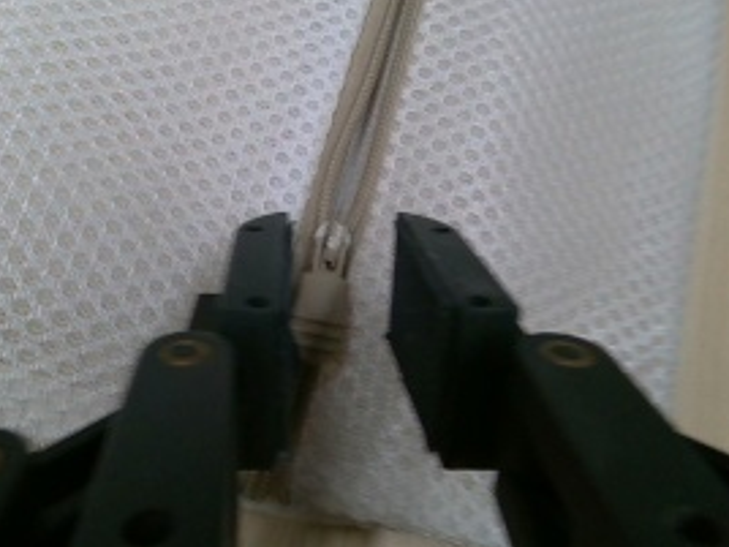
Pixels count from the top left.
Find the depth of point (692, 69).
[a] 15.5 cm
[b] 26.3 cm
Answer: [a] 15.5 cm
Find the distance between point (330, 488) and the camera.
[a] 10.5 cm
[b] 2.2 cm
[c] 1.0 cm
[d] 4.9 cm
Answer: [a] 10.5 cm
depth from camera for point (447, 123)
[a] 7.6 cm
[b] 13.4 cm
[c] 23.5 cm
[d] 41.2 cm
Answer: [b] 13.4 cm
